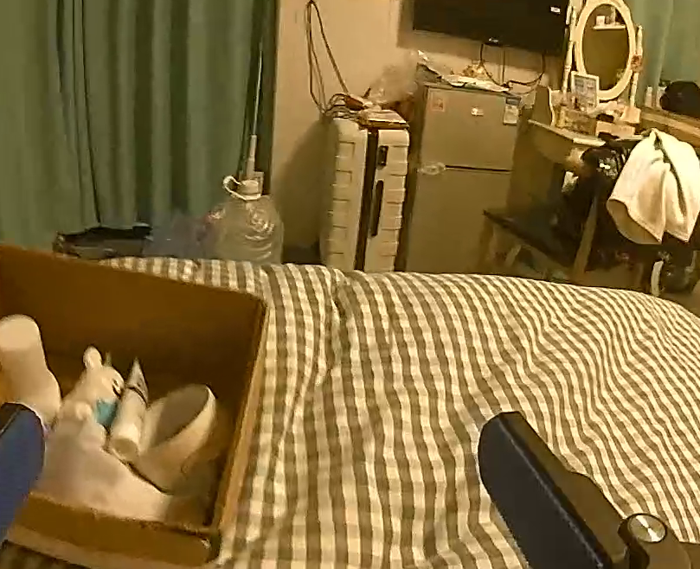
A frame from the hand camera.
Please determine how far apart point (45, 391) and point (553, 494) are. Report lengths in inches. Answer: 13.0 inches
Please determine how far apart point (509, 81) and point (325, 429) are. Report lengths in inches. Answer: 85.1 inches
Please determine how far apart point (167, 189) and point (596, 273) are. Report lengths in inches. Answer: 67.9 inches
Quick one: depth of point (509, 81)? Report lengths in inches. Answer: 85.8 inches
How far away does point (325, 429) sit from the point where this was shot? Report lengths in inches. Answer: 16.3 inches
